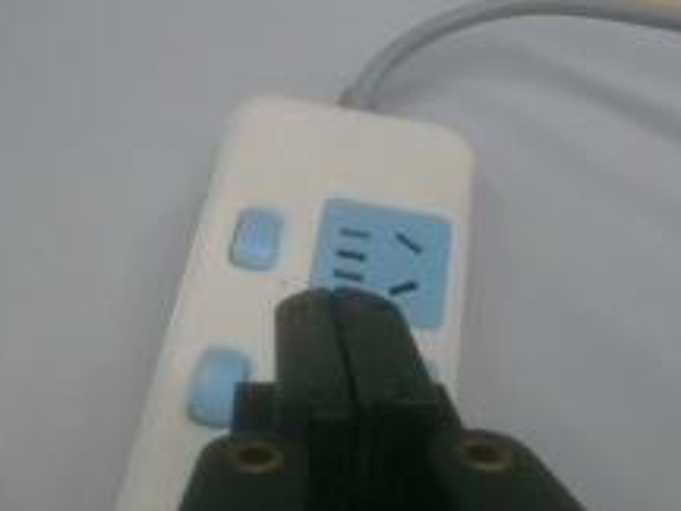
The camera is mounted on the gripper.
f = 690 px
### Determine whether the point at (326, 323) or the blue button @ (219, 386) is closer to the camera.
Should be the point at (326, 323).

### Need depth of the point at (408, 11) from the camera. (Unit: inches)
Somewhere near 10.8 inches.

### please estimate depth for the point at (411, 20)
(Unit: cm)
Estimated at 27.3 centimeters.

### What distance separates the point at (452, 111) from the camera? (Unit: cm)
That's 25.2 centimeters.

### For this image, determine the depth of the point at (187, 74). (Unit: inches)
Its depth is about 9.6 inches.

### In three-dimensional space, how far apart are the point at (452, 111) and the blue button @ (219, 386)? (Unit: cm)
About 14.2 centimeters, straight-line.

